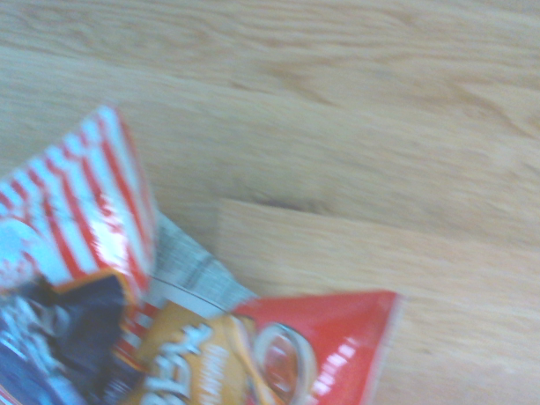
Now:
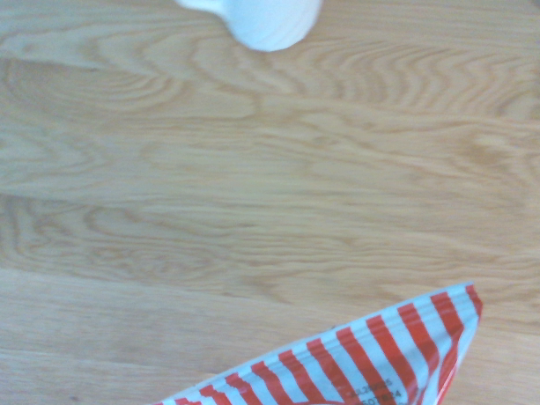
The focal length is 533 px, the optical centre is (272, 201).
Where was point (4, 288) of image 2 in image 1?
out of view
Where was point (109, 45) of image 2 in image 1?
out of view
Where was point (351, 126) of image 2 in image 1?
out of view
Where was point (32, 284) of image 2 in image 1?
out of view
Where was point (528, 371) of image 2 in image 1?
out of view
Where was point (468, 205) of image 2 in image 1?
out of view
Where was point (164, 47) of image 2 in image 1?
out of view
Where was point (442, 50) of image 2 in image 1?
out of view
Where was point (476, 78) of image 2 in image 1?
out of view
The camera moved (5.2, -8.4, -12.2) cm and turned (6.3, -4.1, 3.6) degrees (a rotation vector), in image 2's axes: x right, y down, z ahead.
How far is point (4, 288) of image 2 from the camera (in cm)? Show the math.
Same point in image 1: out of view, so can't triangulate
Estimated depth ≈ 38.2 cm
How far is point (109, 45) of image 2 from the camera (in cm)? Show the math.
Same point in image 1: out of view, so can't triangulate
Estimated depth ≈ 40.7 cm
